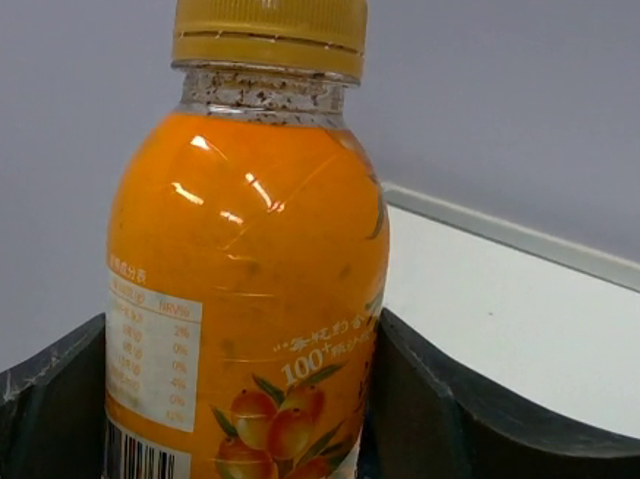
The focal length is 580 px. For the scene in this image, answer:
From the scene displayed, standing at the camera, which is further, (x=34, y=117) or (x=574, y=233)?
(x=574, y=233)

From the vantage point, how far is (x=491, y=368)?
566mm

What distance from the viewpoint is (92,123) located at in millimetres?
535

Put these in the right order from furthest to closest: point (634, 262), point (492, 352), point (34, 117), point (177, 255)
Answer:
point (634, 262) > point (492, 352) > point (34, 117) > point (177, 255)

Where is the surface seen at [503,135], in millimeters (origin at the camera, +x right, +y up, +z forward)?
(195, 111, 643)

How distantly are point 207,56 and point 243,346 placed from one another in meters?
0.053

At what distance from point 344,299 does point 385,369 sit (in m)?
0.024

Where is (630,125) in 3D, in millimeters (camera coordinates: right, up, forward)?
(275, 102, 542)

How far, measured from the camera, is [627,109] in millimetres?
534

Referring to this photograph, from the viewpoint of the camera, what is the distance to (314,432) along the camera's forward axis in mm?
111

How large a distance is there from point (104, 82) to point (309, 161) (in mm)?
489

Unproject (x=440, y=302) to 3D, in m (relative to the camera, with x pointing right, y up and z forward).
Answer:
(0.128, -0.068, 0.638)

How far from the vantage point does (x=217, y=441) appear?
105 mm

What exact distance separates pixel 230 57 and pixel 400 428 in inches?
2.99

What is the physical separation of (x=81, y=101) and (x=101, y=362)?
0.462 meters

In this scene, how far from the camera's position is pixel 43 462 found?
8.9cm

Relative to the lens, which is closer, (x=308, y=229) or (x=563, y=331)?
(x=308, y=229)

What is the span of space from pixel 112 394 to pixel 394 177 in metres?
0.722

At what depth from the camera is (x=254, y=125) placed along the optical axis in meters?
0.107

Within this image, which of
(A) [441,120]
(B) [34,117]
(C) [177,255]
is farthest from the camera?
(A) [441,120]

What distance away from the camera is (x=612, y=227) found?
0.622 metres

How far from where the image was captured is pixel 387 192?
2.646 ft

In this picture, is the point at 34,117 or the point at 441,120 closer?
the point at 34,117
